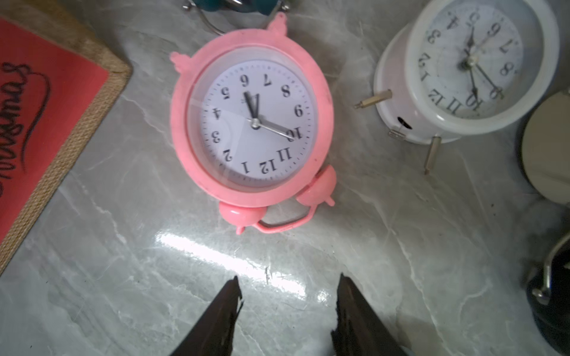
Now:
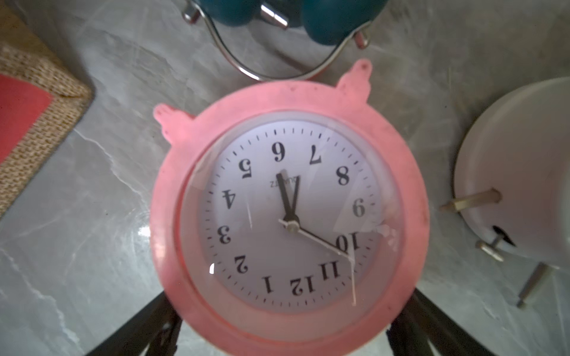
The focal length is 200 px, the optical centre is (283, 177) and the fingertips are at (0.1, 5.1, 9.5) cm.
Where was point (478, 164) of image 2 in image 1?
[380, 79]
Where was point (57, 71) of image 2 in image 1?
[112, 56]
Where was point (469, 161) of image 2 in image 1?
[377, 80]
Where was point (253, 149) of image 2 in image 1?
[229, 80]
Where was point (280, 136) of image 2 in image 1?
[244, 71]
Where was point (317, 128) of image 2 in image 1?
[266, 63]
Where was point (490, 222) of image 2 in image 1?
[395, 114]
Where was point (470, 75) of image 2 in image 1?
[375, 25]
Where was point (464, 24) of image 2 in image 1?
out of view
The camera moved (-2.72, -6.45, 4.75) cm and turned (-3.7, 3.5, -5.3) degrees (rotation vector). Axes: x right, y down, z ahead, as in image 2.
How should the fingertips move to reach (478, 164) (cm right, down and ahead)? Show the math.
Same point in image 1: (380, 79)
Lens distortion: small
Without the rotation = (380, 79) rotated by (3.7, -3.5, 5.3) degrees = (377, 75)
Parallax in x = 377 - 478 = -101 px
Pixels from centre = 377 - 283 = 94 px
Depth = (focal length * move right - pixels from centre * move ahead) / parallax = (200 * (-2.72) - 94 * 4.75) / (-101) = (-544 - 446.5) / (-101) = -990.5 / (-101) = 9.8 cm
Right of the camera = (x - centre x) * depth / focal length = (478 - 283) * 9.8 / 200 = 9.6 cm
Down from the camera = (y - centre y) * depth / focal length = (164 - 177) * 9.8 / 200 = -0.6 cm
Offset = (right, down, depth) - fingertips = (9.6, -0.6, 9.8) - (0.1, 5.1, 9.5) = (9.5, -5.7, 0.3) cm
Between the fingers? no
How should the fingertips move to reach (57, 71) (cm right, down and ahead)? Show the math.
Same point in image 1: (112, 56)
Lens distortion: small, but non-square pixels can throw off triangulation
Depth ≈ 9.5 cm
Right of the camera ≈ -10.9 cm
Down from the camera ≈ -4.7 cm
Offset = (right, down, depth) - fingertips = (-10.9, -4.7, 9.5) - (0.1, 5.1, 9.5) = (-11.0, -9.8, 0.0) cm
Between the fingers? no
